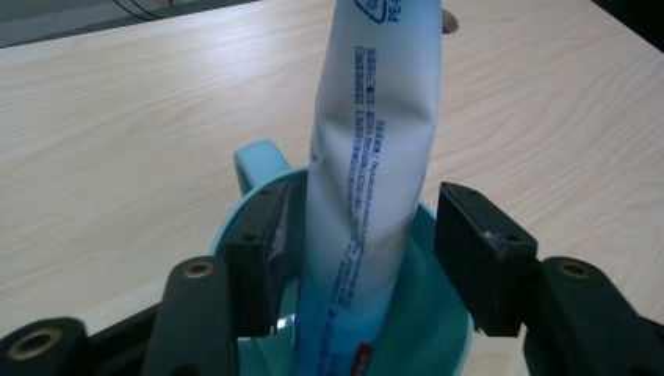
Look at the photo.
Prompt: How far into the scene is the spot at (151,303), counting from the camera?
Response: 0.187 m

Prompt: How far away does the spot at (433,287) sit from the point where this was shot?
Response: 0.131 m

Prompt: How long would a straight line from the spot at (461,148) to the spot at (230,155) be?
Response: 0.183 m

